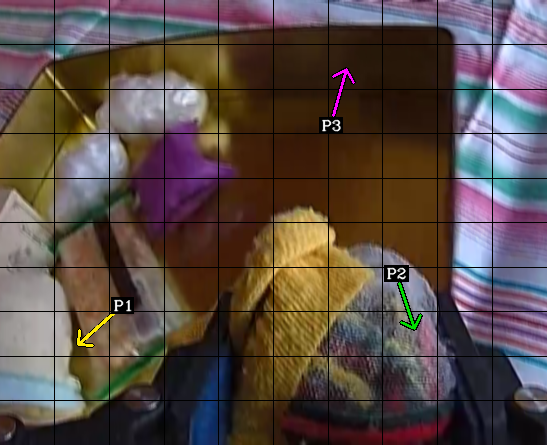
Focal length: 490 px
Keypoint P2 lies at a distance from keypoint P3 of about 197 millimetres.
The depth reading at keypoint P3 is 253 millimetres.
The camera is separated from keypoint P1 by 235 millimetres.
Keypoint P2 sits 84 millimetres from the camera.
